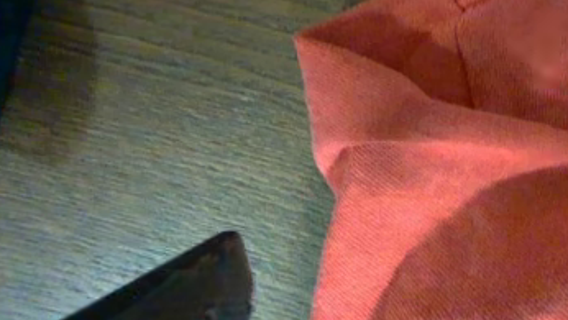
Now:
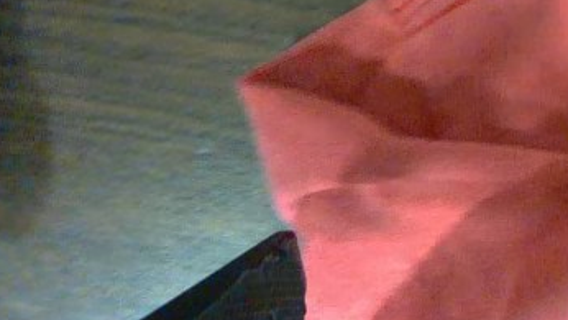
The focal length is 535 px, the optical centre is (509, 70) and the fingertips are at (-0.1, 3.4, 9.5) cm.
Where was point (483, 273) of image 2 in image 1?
[504, 239]
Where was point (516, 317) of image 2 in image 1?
[536, 284]
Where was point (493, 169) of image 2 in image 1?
[521, 143]
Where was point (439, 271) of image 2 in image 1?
[463, 233]
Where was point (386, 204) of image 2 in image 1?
[420, 164]
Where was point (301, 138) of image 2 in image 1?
[347, 95]
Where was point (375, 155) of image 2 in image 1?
[414, 117]
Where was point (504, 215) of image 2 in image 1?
[528, 187]
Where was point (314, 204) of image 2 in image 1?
[353, 156]
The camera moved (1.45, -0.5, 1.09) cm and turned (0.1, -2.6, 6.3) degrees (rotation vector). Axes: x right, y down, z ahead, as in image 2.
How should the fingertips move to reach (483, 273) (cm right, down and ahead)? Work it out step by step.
In image 1: (504, 239)
Lens distortion: small
Without the rotation = (504, 239) rotated by (-0.1, 2.6, -6.3) degrees = (547, 238)
Disparity in x = 547 - 483 = 64 px
Pixels from centre = 547 - 509 = 38 px
Depth = (focal length * move right - pixels from centre * move ahead) / disparity = (535 * 1.45 - 38 * 1.09) / 64 = (775.75 - 41.42) / 64 = 734.33 / 64 = 11.5 cm
Right of the camera = (x - centre x) * depth / focal length = (483 - 509) * 11.5 / 535 = -0.6 cm
Down from the camera = (y - centre y) * depth / focal length = (273 - 70) * 11.5 / 535 = 4.4 cm
From the fingertips = (right, down, depth) - fingertips = (-0.6, 4.4, 11.5) - (-0.1, 3.4, 9.5) = (-0.5, 1.0, 2.0) cm
Between the fingers? maybe
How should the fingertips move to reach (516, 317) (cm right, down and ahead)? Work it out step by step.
In image 1: (536, 284)
Lens distortion: small
Without the rotation = (536, 284) rotated by (-0.1, 2.6, -6.3) degrees = (584, 280)
Disparity in x = 584 - 516 = 68 px
Pixels from centre = 584 - 509 = 75 px
Depth = (focal length * move right - pixels from centre * move ahead) / disparity = (535 * 1.45 - 75 * 1.09) / 68 = (775.75 - 81.75) / 68 = 694 / 68 = 10.2 cm
Right of the camera = (x - centre x) * depth / focal length = (516 - 509) * 10.2 / 535 = 0.1 cm
Down from the camera = (y - centre y) * depth / focal length = (317 - 70) * 10.2 / 535 = 4.7 cm
From the fingertips = (right, down, depth) - fingertips = (0.1, 4.7, 10.2) - (-0.1, 3.4, 9.5) = (0.2, 1.3, 0.7) cm
Between the fingers? maybe
